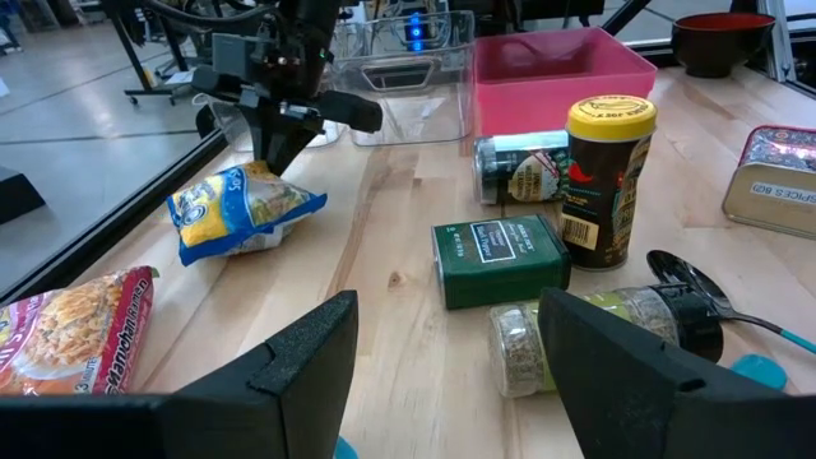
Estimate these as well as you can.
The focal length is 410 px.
**Would a 3.3 centimetres slot accommodate the packet at x=236, y=212 widthwise?
(A) Yes
(B) No**
B

**What's the end-to-end length of the packet at x=236, y=212?
(A) 17 centimetres
(B) 11 centimetres
(C) 44 centimetres
(D) 27 centimetres**
B

